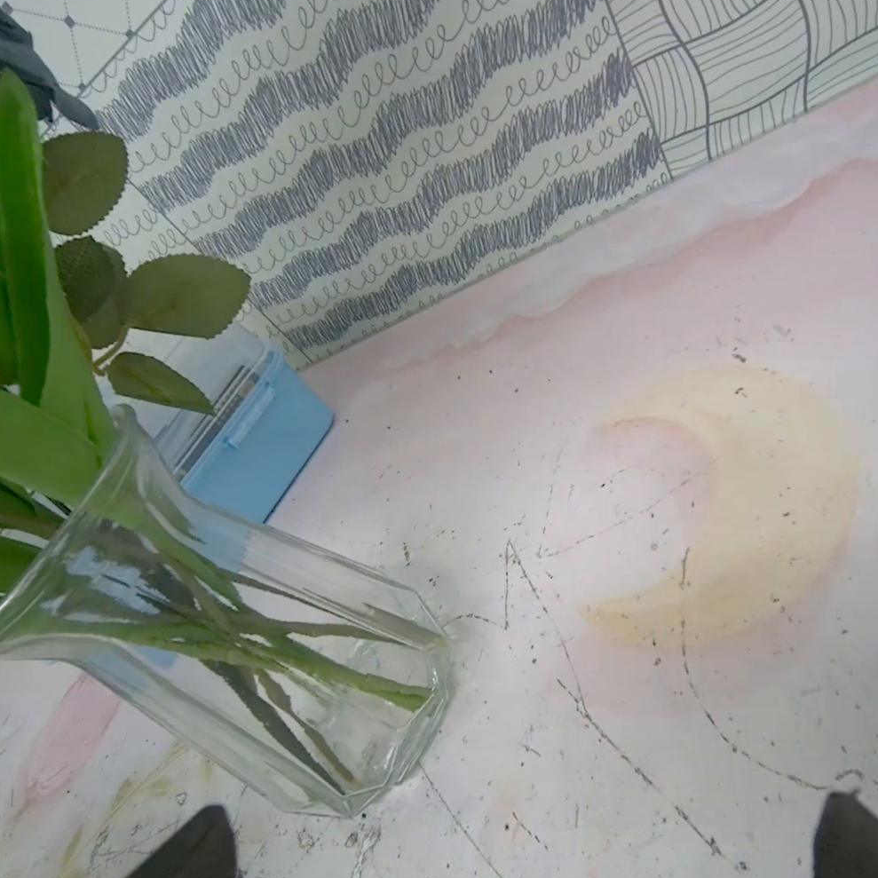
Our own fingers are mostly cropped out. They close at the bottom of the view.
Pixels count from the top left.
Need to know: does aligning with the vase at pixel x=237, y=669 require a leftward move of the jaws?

Yes.

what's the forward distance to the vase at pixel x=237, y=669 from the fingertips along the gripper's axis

Roughly 0.122m.

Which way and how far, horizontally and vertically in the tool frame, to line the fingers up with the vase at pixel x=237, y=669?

Left: 0.114m / down: 0.079m.

